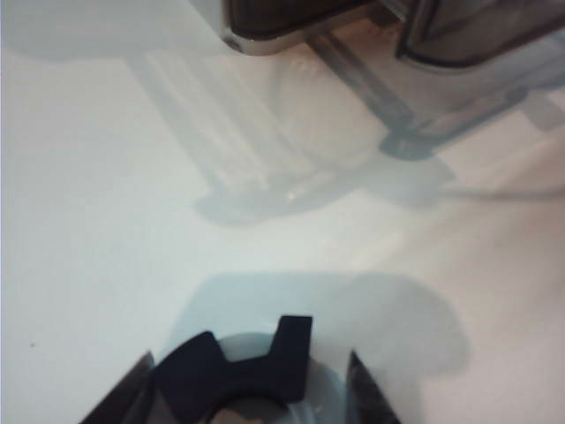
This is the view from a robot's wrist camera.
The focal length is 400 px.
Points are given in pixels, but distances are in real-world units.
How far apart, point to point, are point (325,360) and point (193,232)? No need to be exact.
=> 6 centimeters.
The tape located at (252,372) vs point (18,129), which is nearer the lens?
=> The tape located at (252,372).
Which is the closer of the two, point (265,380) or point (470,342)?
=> Point (265,380).
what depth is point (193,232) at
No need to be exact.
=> 13 centimeters.
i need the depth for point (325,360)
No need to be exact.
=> 11 centimeters.
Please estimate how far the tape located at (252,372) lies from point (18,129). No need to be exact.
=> 13 centimeters.
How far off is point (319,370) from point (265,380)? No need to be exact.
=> 2 centimeters.
